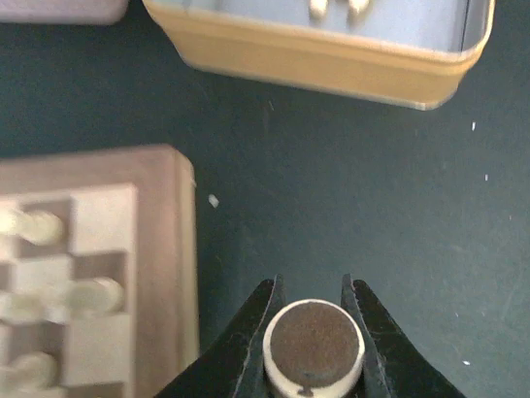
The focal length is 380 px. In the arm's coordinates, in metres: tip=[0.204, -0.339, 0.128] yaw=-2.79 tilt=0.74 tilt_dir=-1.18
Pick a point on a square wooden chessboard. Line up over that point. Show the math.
Square wooden chessboard: pixel (123, 201)
Going straight down, the gripper lands at: (314, 299)
Offset right in the image ≈ -0.105 m
Offset up in the image ≈ 0.044 m
Image right, in the arm's axes = (cos(yaw), sin(yaw)) = (cos(-2.79), sin(-2.79)) = (-0.939, -0.344)
Image up, in the arm's axes = (-sin(yaw), cos(yaw)) = (0.344, -0.939)
Move = offset right × image right + offset up × image up = -0.105 × (-0.939, -0.344) + 0.044 × (0.344, -0.939) = (0.114, -0.005) m
New position = tip + move = (0.204, -0.339) + (0.114, -0.005) = (0.318, -0.344) m
Length of the move = √(0.114² + (-0.005)²) = 0.114 m
Lined up already (within 0.02 m)? 0.114 ≥ 0.02, so no
